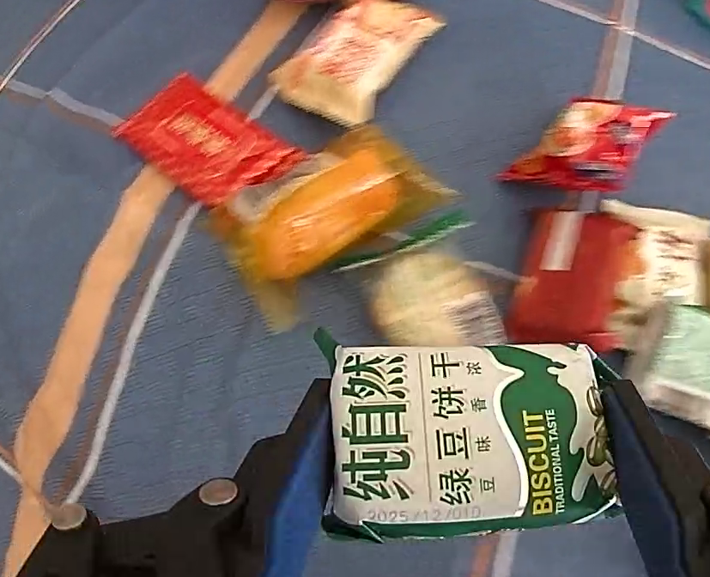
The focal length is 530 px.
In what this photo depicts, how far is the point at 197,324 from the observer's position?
0.25 m

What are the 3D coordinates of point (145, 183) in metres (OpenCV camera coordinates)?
(-0.123, -0.057, 0.285)

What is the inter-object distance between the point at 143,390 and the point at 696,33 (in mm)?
455

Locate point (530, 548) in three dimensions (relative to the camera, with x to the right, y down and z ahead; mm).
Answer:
(73, 119, 209)

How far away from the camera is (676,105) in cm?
29.1

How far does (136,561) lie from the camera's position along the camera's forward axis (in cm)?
6.9

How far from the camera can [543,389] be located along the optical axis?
103 mm

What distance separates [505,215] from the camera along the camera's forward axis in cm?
26.9

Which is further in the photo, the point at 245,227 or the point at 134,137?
the point at 134,137

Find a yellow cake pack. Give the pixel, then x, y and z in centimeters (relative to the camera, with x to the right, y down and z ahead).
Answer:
(325, 215), at (-1.3, -3.1, 22.8)

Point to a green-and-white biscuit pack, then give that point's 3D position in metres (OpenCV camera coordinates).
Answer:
(467, 452), at (0.021, 0.032, 0.098)

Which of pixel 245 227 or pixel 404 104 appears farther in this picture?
pixel 404 104

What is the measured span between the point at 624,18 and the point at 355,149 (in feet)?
0.84

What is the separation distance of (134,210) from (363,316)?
14.4 cm

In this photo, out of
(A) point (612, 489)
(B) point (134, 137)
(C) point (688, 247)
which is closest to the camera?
(A) point (612, 489)

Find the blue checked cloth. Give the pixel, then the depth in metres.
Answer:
[42, 267], 0.269 metres

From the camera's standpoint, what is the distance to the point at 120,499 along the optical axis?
22.5 cm

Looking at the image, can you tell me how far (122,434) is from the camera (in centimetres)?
23.6

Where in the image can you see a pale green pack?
(703,366)

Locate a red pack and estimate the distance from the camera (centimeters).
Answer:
(566, 284), 22.3 centimeters

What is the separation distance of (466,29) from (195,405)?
282 mm

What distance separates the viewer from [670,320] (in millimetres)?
205
